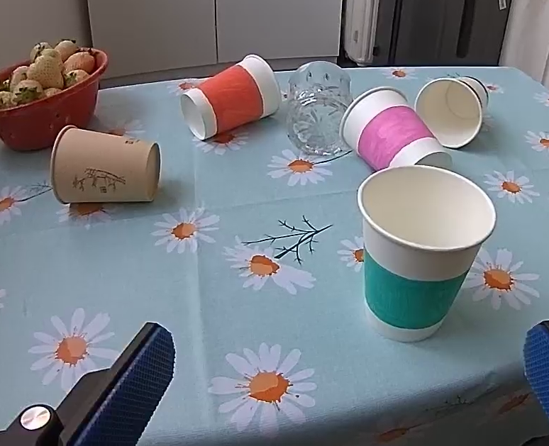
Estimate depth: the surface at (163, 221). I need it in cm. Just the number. 36.4
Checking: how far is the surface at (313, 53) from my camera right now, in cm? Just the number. 171.7
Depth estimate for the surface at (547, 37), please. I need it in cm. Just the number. 104.0
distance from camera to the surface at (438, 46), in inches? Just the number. 48.1
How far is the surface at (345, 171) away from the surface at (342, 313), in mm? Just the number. 170
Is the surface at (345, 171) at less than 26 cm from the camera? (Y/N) N.
